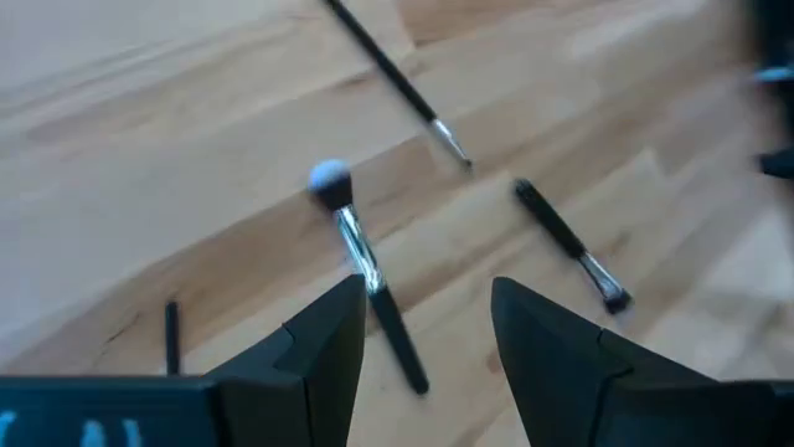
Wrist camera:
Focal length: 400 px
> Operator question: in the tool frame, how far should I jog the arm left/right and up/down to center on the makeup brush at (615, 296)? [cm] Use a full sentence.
Move the gripper 15.2 cm to the right and 9.6 cm down.
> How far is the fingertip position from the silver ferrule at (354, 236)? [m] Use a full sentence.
The gap between the jaw tips and the silver ferrule at (354, 236) is about 0.112 m.
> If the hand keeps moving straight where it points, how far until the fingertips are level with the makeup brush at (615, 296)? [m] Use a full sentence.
Depth-wise, along the approach, the makeup brush at (615, 296) lies in front of the fingers by 0.170 m.
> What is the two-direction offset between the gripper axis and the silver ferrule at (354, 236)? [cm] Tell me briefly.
It's 3.5 cm to the left and 2.3 cm down.
